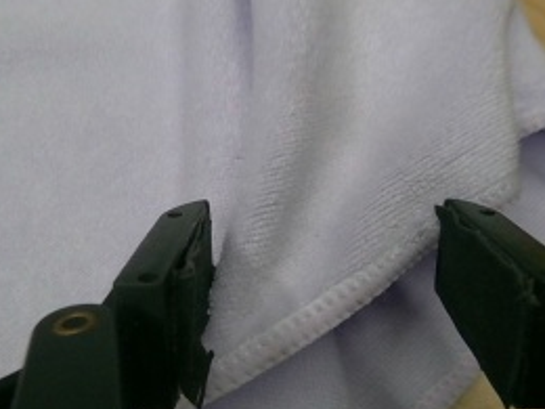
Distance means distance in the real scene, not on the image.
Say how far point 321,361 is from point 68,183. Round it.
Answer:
~4 inches
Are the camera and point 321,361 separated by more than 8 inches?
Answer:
No
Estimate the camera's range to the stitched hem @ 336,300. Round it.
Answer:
~4 inches
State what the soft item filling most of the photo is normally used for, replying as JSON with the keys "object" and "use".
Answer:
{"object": "cloth", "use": "wiping, cleaning or drying"}
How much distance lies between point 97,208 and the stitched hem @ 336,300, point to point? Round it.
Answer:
~3 inches
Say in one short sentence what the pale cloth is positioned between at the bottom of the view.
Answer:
The pale cloth is between the two dark gripper jaws.
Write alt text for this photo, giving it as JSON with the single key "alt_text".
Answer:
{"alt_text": "Close-up of a rumpled pale cloth with a stitched edge, with two dark gripper jaws on either side of a fold."}
